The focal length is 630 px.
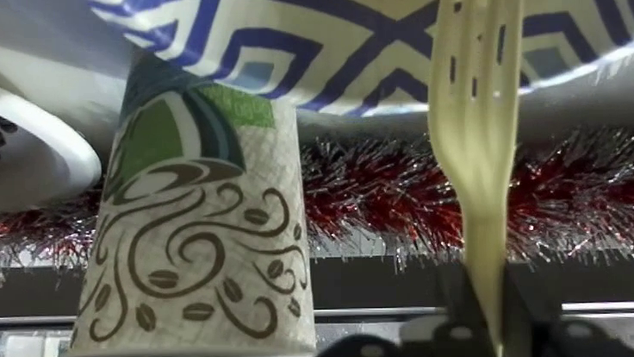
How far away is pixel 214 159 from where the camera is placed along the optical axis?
0.675 feet

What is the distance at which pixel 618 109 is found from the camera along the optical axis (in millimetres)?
278

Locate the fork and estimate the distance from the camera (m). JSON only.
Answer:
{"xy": [481, 181], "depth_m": 0.158}

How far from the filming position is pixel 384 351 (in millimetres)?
115

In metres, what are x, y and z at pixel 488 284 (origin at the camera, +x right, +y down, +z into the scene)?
(0.044, 0.027, 0.155)

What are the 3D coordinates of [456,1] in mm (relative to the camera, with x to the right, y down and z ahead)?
(37, -46, 167)

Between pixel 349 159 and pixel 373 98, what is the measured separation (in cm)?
11.4

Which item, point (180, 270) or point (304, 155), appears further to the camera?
point (304, 155)

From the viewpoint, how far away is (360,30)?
19.3cm

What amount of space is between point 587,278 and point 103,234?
0.40 m

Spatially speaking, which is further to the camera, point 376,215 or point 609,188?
point 376,215

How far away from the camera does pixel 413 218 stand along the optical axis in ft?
1.06

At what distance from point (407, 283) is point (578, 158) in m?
0.24

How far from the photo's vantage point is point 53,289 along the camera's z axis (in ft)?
1.83

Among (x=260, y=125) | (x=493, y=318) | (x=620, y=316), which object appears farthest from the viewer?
(x=620, y=316)

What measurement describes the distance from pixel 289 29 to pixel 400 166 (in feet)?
0.45

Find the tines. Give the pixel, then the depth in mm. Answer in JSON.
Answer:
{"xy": [487, 59], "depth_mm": 163}

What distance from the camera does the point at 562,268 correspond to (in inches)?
19.24

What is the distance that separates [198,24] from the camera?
0.573ft

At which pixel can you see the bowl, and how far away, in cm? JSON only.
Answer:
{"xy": [335, 53], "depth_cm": 19.5}
